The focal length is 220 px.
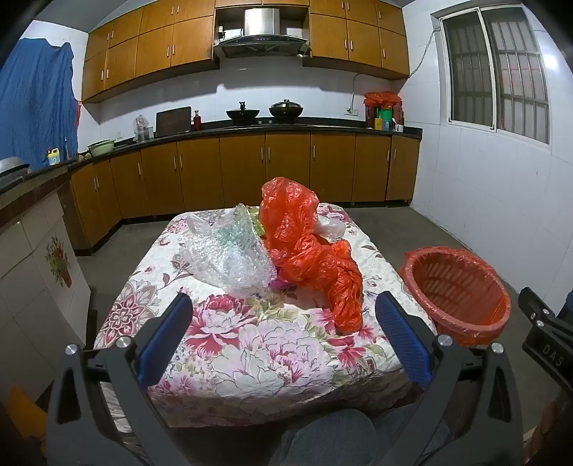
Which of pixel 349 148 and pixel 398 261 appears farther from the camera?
pixel 349 148

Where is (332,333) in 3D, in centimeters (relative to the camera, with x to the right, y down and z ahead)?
(6.6, 13.9, 28.0)

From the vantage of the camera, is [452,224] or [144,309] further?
[452,224]

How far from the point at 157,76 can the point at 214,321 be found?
242.2cm

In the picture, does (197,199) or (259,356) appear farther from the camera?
(197,199)

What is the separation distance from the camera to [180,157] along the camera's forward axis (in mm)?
1628

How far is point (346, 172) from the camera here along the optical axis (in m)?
1.88

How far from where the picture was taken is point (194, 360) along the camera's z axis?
23.7 centimetres

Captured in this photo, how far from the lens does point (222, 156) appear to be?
1.68 metres

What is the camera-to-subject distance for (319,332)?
286mm

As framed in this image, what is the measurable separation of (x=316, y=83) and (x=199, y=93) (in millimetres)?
1242

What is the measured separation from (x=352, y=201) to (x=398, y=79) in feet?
5.38

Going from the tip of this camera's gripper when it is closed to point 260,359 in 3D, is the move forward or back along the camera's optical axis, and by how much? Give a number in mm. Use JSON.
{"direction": "forward", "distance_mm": 116}

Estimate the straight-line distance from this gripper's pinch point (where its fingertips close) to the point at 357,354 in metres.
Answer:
0.19

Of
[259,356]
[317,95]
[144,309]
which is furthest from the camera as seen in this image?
[317,95]

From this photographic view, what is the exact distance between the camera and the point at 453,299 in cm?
45.2

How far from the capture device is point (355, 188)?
6.431ft

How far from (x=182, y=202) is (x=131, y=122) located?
129.1cm

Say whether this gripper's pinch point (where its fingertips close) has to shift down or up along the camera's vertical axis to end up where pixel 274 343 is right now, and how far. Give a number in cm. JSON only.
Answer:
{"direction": "down", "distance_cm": 11.1}

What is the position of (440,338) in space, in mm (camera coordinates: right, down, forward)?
(61, 41, 63)

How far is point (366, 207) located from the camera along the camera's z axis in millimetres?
2091

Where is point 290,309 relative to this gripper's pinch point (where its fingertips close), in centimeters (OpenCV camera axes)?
(0.8, 8.1, 19.8)

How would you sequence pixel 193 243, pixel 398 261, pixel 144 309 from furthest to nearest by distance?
pixel 398 261, pixel 193 243, pixel 144 309

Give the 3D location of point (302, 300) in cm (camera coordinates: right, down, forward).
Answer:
(2.8, 10.7, 34.3)

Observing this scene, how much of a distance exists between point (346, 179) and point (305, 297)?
5.761 ft

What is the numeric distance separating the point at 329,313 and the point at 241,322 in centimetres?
13.3

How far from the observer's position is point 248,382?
21.9 centimetres
